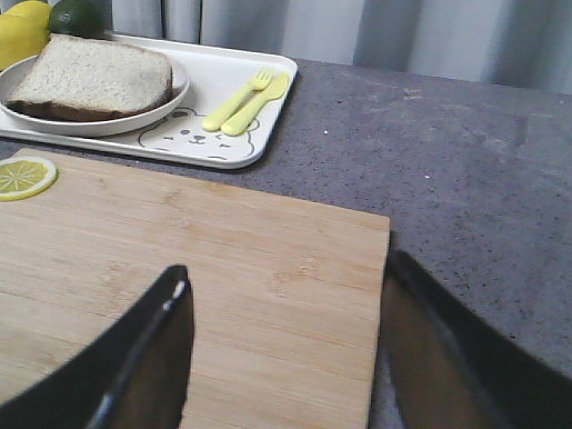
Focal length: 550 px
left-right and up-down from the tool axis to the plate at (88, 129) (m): left: 0.184, down: 0.089
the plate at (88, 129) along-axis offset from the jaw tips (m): 0.381
